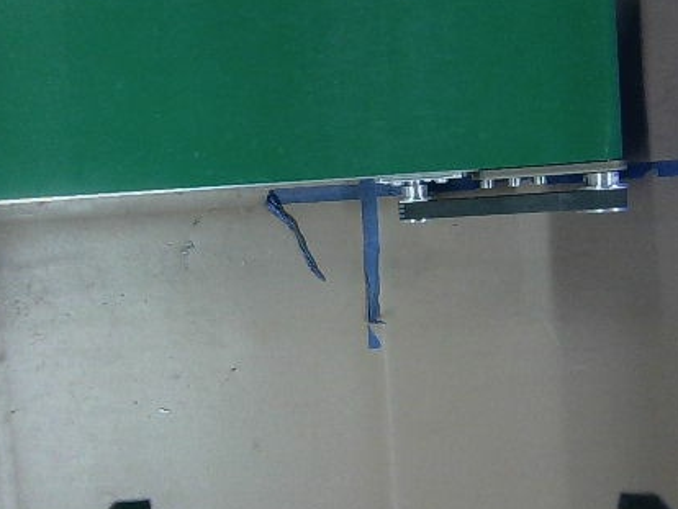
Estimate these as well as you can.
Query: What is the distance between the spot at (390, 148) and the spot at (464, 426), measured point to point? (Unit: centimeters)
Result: 19.7
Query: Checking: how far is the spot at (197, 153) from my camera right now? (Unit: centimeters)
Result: 41.1
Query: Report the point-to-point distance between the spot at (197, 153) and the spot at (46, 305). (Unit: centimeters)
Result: 16.3
